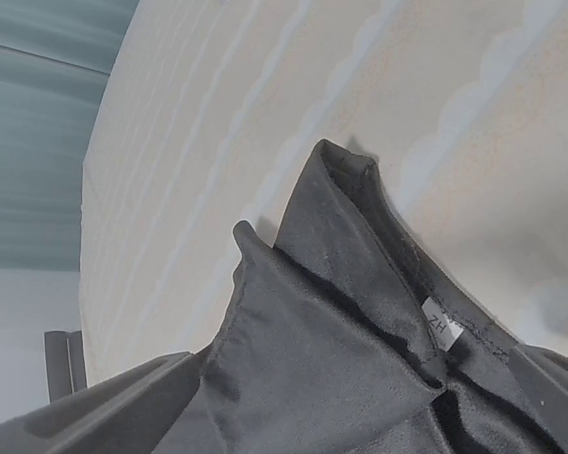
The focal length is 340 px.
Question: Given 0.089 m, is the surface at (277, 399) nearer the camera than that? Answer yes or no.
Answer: No

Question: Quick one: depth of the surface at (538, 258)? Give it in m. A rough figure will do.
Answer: Relative to the camera, the surface at (538, 258) sits at a depth of 0.10 m.

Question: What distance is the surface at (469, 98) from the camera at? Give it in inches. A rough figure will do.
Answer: Along the camera's viewing axis, the surface at (469, 98) is 5 in out.

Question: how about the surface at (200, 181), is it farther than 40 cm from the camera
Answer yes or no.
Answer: No

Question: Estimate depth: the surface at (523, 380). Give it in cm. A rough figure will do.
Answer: The distance from the camera to the surface at (523, 380) is 8 cm.

